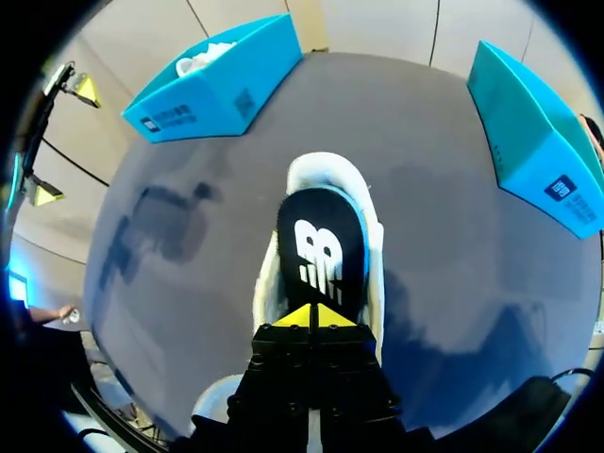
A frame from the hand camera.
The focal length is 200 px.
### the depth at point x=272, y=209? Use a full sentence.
Point x=272, y=209 has a depth from the camera of 23.4 cm.

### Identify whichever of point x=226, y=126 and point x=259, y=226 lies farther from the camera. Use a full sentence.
Given point x=226, y=126 and point x=259, y=226, the farther one from the lens is point x=226, y=126.

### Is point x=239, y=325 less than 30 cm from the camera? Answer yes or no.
Yes

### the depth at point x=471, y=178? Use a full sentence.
Relative to the camera, point x=471, y=178 sits at a depth of 20.2 cm.

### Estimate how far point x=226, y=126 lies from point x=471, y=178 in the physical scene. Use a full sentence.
In the real scene, point x=471, y=178 and point x=226, y=126 are separated by 37.9 cm, point to point.

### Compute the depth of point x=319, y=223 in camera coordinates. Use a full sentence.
In this image, the depth of point x=319, y=223 is roughly 11.6 cm.

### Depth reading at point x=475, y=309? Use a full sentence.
The estimated depth of point x=475, y=309 from the camera is 15.9 cm.

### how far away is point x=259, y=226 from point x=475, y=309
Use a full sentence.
The segment joining point x=475, y=309 and point x=259, y=226 has a length of 27.7 cm.

